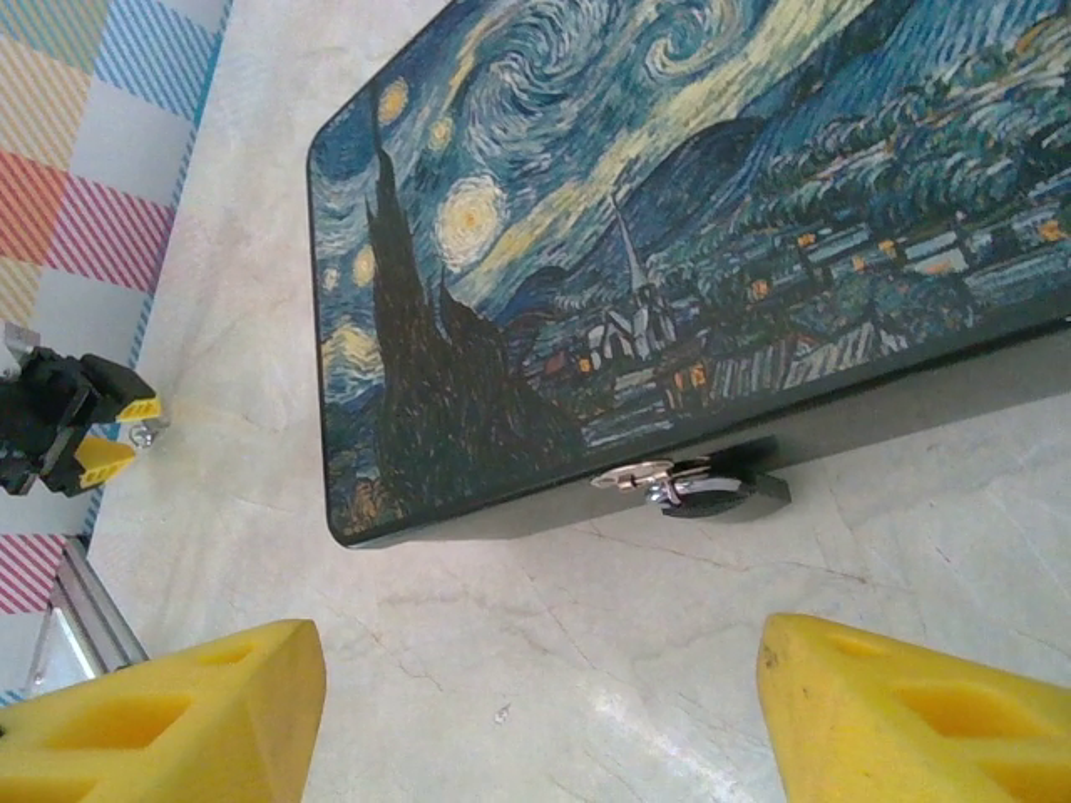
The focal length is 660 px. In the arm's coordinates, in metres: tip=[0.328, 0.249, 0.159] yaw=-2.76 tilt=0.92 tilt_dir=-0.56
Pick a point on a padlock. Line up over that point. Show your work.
Padlock: pixel (717, 491)
Spot straight below the gripper: (826, 599)
Offset right in the image ~ -0.015 m
Offset up in the image ~ 0.032 m
Image right, in the arm's axes = (cos(yaw), sin(yaw)) = (cos(-2.76), sin(-2.76)) = (-0.928, -0.372)
Image up, in the arm's axes = (-sin(yaw), cos(yaw)) = (0.372, -0.928)
Move = offset right * image right + offset up * image up = -0.015 * (-0.928, -0.372) + 0.032 * (0.372, -0.928) = (0.026, -0.024) m
Goal = tip + move = (0.328, 0.249) + (0.026, -0.024) = (0.354, 0.225) m
Distance to move = sqrt(0.026**2 + (-0.024)**2) = 0.035 m
Lined up to begin with (within 0.02 m)? 0.035 >= 0.02, so no
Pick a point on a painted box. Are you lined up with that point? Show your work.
Painted box: pixel (670, 218)
Spot straight below the gripper: (826, 599)
Offset right in the image ~ -0.002 m
Offset up in the image ~ 0.094 m
Image right, in the arm's axes = (cos(yaw), sin(yaw)) = (cos(-2.76), sin(-2.76)) = (-0.928, -0.372)
Image up, in the arm's axes = (-sin(yaw), cos(yaw)) = (0.372, -0.928)
Move = offset right * image right + offset up * image up = -0.002 * (-0.928, -0.372) + 0.094 * (0.372, -0.928) = (0.037, -0.086) m
Goal = tip + move = (0.328, 0.249) + (0.037, -0.086) = (0.365, 0.163) m
Distance to move = sqrt(0.037**2 + (-0.086)**2) = 0.094 m
Lined up (within 0.02 m)? 0.094 >= 0.02, so no
